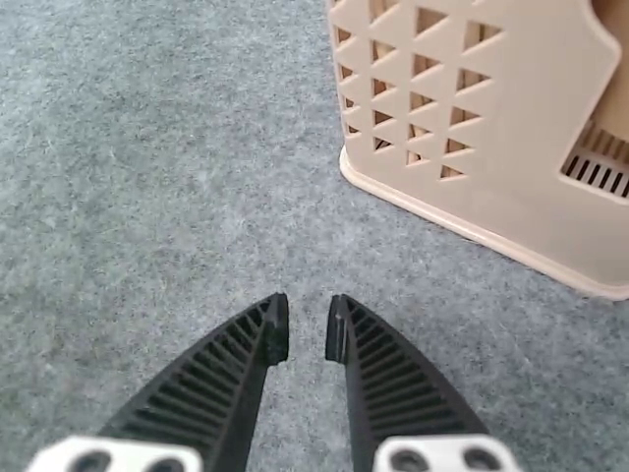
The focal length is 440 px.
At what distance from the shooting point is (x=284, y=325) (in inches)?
4.83

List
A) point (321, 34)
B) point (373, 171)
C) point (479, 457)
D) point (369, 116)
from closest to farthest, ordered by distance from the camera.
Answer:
point (479, 457)
point (369, 116)
point (373, 171)
point (321, 34)

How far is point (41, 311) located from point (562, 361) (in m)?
0.22

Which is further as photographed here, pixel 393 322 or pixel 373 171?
pixel 373 171

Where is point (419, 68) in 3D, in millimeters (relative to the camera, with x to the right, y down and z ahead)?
(31, -55, 144)

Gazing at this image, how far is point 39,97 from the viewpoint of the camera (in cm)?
28.1

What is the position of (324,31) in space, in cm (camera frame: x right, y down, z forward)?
(0.0, -13.0, 28.2)

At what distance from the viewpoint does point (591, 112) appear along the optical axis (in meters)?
0.12

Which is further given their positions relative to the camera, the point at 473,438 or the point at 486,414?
the point at 486,414

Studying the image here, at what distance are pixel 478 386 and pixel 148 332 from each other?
137 mm

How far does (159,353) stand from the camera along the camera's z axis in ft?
0.62

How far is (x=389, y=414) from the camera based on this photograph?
3.42 inches

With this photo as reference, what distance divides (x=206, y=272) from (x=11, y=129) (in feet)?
0.56

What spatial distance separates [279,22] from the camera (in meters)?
0.29

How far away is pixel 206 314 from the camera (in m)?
0.19

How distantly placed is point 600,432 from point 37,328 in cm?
23.2

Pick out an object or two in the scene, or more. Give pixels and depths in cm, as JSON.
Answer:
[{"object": "basket", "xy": [492, 128], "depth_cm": 14.4}]

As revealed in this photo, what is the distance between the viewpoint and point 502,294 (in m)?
0.18
